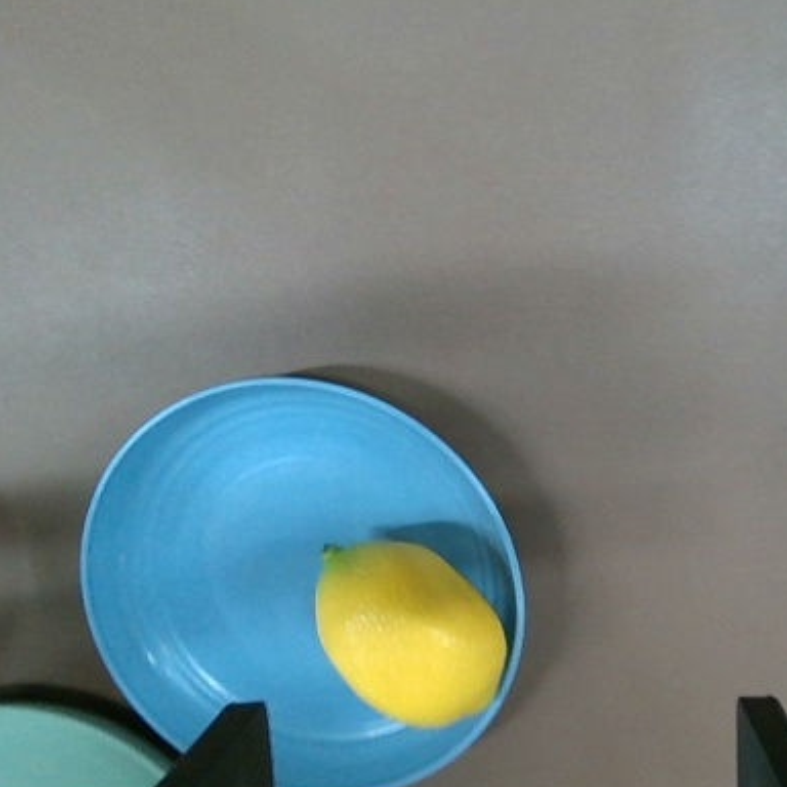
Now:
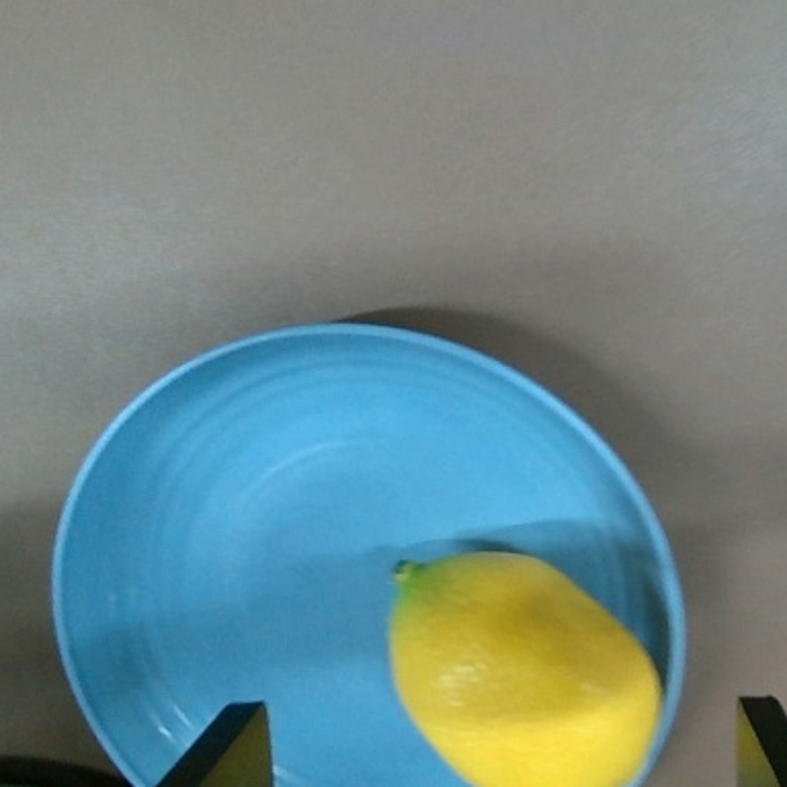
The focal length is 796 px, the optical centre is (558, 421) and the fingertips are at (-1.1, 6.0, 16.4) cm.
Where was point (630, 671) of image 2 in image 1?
[479, 625]
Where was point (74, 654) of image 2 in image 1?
[94, 606]
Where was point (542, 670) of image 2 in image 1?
[415, 623]
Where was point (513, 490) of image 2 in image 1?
[414, 499]
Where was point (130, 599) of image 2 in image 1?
[135, 566]
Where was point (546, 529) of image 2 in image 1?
[436, 527]
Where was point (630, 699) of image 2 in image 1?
[478, 644]
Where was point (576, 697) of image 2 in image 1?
[439, 642]
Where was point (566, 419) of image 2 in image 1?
[444, 452]
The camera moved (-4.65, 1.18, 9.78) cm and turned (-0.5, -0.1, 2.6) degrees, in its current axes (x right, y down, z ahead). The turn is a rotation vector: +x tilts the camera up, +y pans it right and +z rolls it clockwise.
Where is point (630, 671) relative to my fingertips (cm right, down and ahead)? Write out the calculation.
In image 1: (479, 625)
Lens distortion: small
Without the rotation = (479, 625) rotated by (0.5, 0.1, -2.6) degrees = (490, 621)
Disparity in x = 490 - 630 = -140 px
Pixels from centre = 490 - 558 = -68 px
Depth = (focal length * move right - pixels from centre * move ahead) / disparity = (796 * (-4.65) - (-68) * 9.78) / (-140) = (-3701.4 - (-665.04)) / (-140) = -3036.36 / (-140) = 21.7 cm
Right of the camera = (x - centre x) * depth / focal length = (630 - 558) * 21.7 / 796 = 2.0 cm
Down from the camera = (y - centre y) * depth / focal length = (671 - 421) * 21.7 / 796 = 6.8 cm
From the fingertips = (right, down, depth) - fingertips = (2.0, 6.8, 21.7) - (-1.1, 6.0, 16.4) = (3.1, 0.8, 5.3) cm
Between the fingers? no
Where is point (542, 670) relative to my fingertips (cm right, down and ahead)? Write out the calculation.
In image 1: (415, 623)
Lens distortion: small
Without the rotation = (415, 623) rotated by (0.5, 0.1, -2.6) degrees = (426, 622)
Disparity in x = 426 - 542 = -116 px
Pixels from centre = 426 - 558 = -132 px
Depth = (focal length * move right - pixels from centre * move ahead) / disparity = (796 * (-4.65) - (-132) * 9.78) / (-116) = (-3701.4 - (-1290.96)) / (-116) = -2410.44 / (-116) = 20.8 cm
Right of the camera = (x - centre x) * depth / focal length = (542 - 558) * 20.8 / 796 = -0.4 cm
Down from the camera = (y - centre y) * depth / focal length = (670 - 421) * 20.8 / 796 = 6.5 cm
From the fingertips = (right, down, depth) - fingertips = (-0.4, 6.5, 20.8) - (-1.1, 6.0, 16.4) = (0.7, 0.5, 4.4) cm
Between the fingers? no
